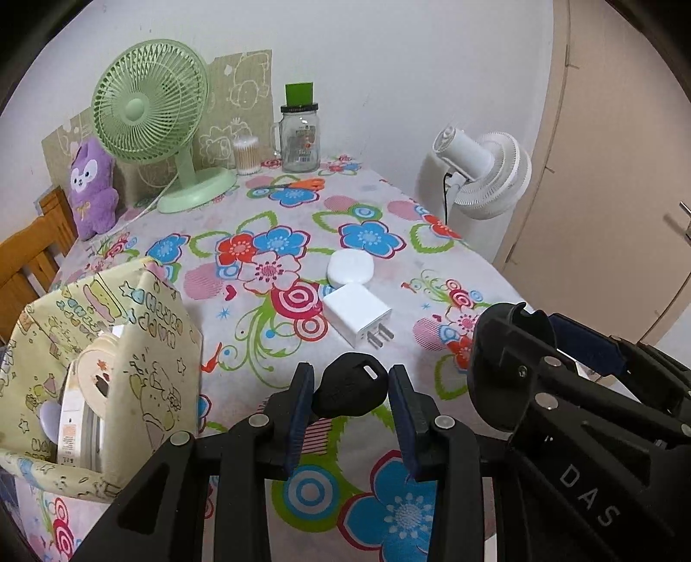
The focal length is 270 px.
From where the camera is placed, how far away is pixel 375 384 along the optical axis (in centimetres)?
12.0

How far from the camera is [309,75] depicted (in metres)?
0.433

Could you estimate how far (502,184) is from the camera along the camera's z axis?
0.537m

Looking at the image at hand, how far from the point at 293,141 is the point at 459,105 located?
57.7 centimetres

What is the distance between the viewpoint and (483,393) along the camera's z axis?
0.108 meters

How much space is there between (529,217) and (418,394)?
4.111ft

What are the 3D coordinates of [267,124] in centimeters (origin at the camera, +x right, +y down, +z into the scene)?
(-18.4, -40.6, 48.6)

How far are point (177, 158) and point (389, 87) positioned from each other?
0.535m

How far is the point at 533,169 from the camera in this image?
83.8 cm

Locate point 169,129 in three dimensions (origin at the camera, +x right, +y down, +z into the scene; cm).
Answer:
(-26.0, -25.2, 25.9)

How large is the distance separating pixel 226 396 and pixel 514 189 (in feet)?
2.345

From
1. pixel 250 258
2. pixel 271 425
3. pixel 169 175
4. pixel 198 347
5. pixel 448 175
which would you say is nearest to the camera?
pixel 271 425

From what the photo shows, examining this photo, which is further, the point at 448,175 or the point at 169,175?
the point at 448,175

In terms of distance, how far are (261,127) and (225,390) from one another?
565 mm

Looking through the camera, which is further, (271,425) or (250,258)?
(250,258)

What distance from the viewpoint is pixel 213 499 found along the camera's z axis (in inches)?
4.94

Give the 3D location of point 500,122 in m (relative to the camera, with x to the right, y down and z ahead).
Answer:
(0.558, -0.655, 0.684)

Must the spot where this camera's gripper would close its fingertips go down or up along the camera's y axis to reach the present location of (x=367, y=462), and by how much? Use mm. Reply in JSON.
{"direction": "down", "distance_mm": 72}

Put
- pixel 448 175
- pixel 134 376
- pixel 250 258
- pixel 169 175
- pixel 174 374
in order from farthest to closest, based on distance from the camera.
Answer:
pixel 448 175 → pixel 169 175 → pixel 250 258 → pixel 174 374 → pixel 134 376

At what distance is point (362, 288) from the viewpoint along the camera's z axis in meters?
0.229

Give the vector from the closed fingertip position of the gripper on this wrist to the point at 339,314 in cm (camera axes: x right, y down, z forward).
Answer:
(-0.6, -2.5, 8.0)

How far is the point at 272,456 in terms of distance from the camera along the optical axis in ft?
0.219

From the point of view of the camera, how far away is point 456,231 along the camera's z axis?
1.033 metres

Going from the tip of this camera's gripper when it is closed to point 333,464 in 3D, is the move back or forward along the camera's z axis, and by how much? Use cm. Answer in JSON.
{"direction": "forward", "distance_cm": 2.3}

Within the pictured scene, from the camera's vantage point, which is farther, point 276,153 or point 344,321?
point 276,153

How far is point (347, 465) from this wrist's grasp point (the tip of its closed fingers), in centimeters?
7.7

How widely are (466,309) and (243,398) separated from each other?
0.216m
